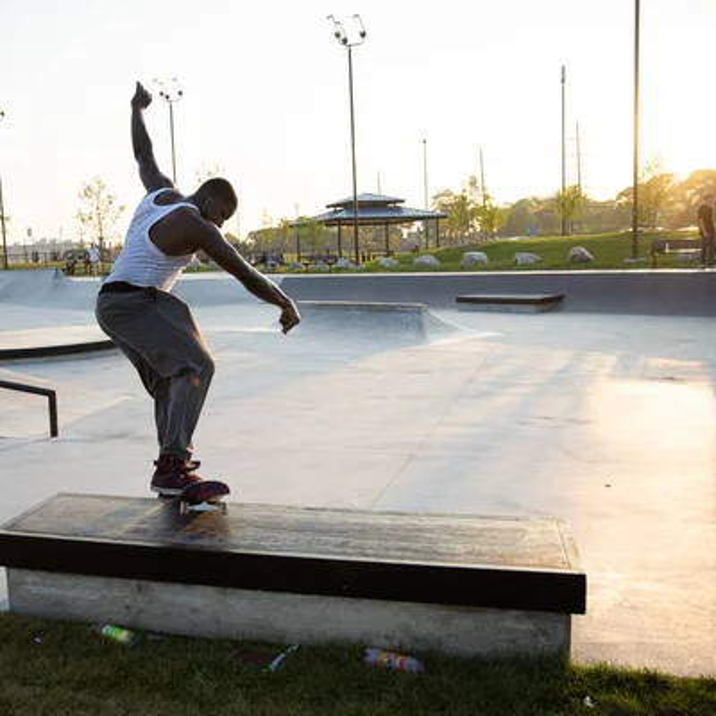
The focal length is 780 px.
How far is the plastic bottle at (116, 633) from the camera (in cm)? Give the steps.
Edges: (92, 627), (135, 640)
True size ≈ 18.7 cm
Size in pixels = √((135 − 92)² + (640 − 627)²) = 45 px
Distance = focal length × true size ÷ size in pixels = 780 × 18.7 ÷ 45 = 324.1 cm
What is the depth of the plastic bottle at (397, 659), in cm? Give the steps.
Edges: (364, 655), (424, 667)
True size ≈ 22.9 cm
Size in pixels = √((424 − 364)² + (667 − 655)²) = 61 px
Distance = focal length × true size ÷ size in pixels = 780 × 22.9 ÷ 61 = 292.8 cm
